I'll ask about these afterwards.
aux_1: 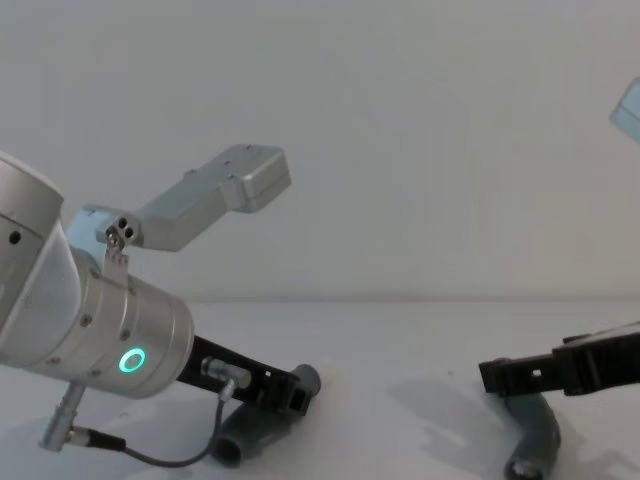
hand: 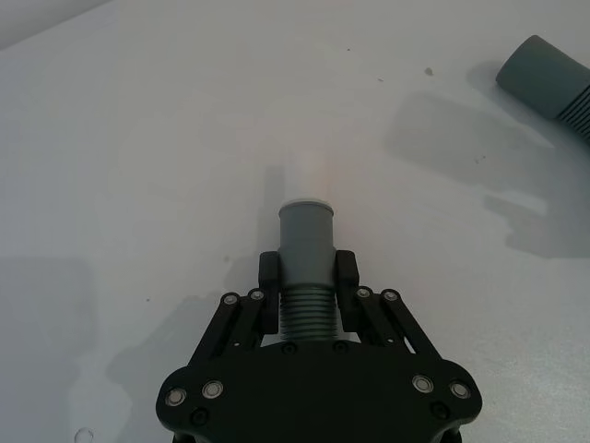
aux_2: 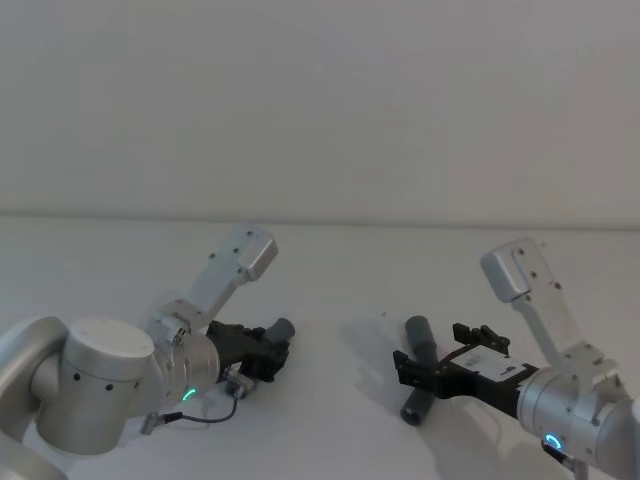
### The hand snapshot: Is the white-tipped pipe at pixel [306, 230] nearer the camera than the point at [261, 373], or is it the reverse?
The point at [261, 373]

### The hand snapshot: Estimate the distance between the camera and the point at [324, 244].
Around 0.168 m

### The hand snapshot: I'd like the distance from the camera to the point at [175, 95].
Around 0.233 m

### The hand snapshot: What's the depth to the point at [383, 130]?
Around 0.222 m

